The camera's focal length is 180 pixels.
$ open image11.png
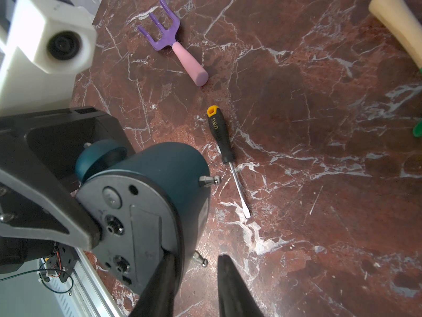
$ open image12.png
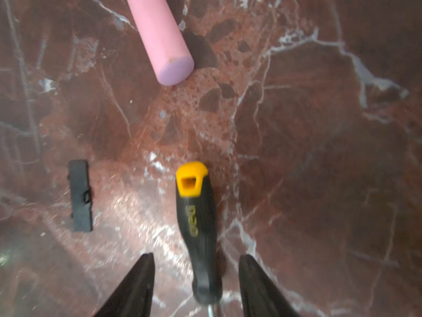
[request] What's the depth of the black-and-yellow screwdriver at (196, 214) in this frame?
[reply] 105 mm.
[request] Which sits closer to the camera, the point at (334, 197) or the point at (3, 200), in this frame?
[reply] The point at (334, 197).
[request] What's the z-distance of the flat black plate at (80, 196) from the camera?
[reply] 141 mm.
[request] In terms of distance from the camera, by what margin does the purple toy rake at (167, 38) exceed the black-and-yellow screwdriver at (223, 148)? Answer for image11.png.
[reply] 87 mm.
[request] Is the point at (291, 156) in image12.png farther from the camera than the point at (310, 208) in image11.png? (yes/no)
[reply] No.
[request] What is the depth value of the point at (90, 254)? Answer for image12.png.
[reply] 144 mm.
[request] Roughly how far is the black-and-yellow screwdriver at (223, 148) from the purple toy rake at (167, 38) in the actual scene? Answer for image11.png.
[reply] 249 mm.
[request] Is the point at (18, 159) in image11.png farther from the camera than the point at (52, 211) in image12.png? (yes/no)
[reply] No.
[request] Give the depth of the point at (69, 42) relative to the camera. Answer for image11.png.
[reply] 98 mm.
